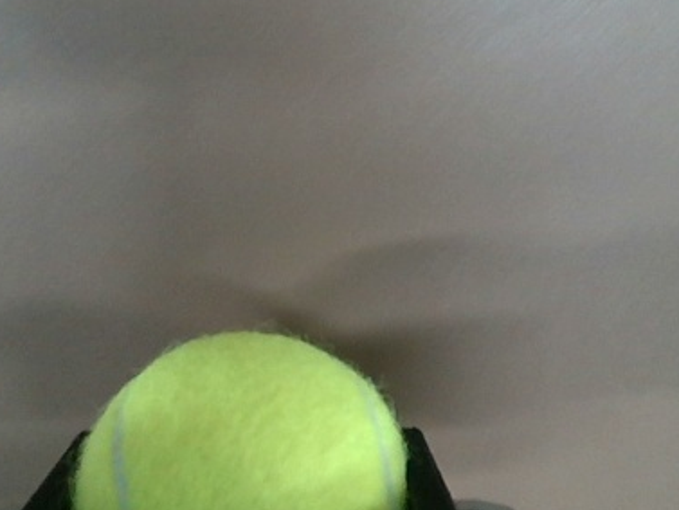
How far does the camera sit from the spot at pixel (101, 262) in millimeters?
167 mm
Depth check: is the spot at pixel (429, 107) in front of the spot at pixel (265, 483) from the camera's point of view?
nope
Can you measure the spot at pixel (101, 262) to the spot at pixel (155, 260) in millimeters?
13 mm
